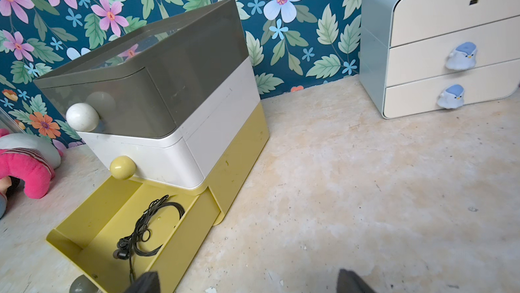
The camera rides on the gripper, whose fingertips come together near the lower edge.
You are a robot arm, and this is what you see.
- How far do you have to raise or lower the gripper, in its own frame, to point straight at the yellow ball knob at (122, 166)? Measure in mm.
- You'd move 44 millimetres down.
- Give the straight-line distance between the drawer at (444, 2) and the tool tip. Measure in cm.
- About 37.1 centimetres from the drawer at (444, 2).
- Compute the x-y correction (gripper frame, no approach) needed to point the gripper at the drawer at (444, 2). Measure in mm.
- You'd move 240 millimetres to the right and 122 millimetres up.
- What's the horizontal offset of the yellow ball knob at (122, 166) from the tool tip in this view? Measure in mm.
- Just about 149 millimetres to the left.
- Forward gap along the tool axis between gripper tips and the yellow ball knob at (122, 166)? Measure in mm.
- 176 millimetres forward.
